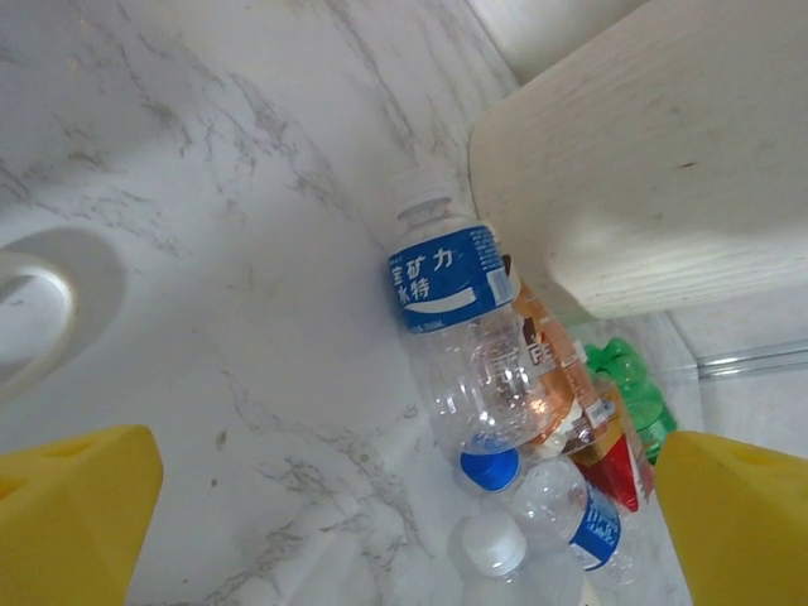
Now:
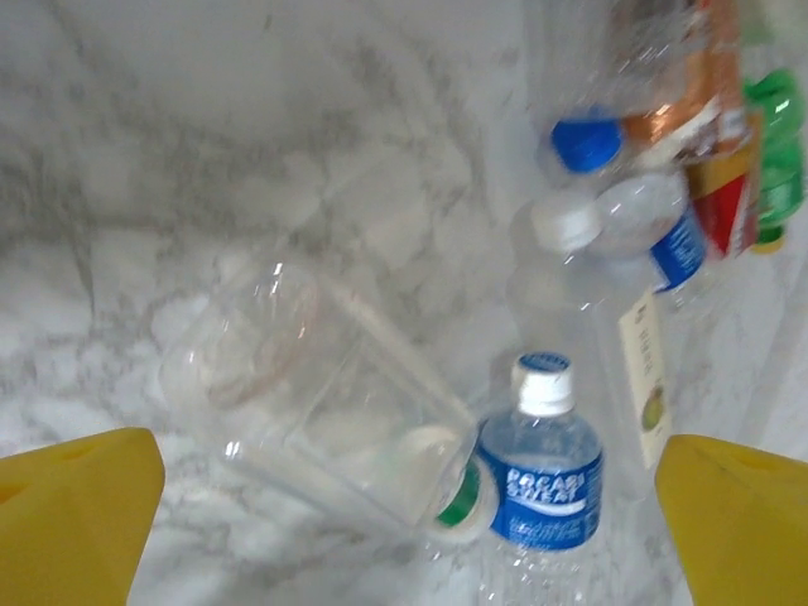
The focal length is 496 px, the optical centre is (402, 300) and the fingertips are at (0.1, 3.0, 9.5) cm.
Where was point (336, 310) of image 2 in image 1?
out of view
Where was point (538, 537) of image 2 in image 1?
out of view
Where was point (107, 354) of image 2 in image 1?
out of view
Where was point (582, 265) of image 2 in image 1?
[523, 574]
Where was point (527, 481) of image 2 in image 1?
out of view
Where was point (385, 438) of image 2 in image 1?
out of view
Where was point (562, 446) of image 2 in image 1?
out of view
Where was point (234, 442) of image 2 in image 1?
out of view
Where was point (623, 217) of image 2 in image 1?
[541, 517]
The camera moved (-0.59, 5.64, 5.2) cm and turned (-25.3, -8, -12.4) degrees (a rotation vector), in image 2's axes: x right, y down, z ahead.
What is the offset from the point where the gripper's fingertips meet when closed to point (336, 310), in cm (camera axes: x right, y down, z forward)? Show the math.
In image 1: out of view, so can't triangulate
Depth ≈ 19.6 cm
Right of the camera = (x - centre x) * depth / focal length = (336 - 402) * 19.6 / 496 = -2.6 cm
Down from the camera = (y - centre y) * depth / focal length = (310 - 300) * 19.6 / 496 = 0.4 cm
Offset = (right, down, depth) - fingertips = (-2.6, 0.4, 19.6) - (0.1, 3.0, 9.5) = (-2.7, -2.6, 10.1) cm
Between the fingers? no
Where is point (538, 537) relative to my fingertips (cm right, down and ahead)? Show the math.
In image 1: out of view, so can't triangulate
Depth ≈ 23.6 cm
Right of the camera = (x - centre x) * depth / focal length = (538 - 402) * 23.6 / 496 = 6.5 cm
Down from the camera = (y - centre y) * depth / focal length = (537 - 300) * 23.6 / 496 = 11.3 cm
Offset = (right, down, depth) - fingertips = (6.5, 11.3, 23.6) - (0.1, 3.0, 9.5) = (6.4, 8.3, 14.1) cm
Between the fingers? no
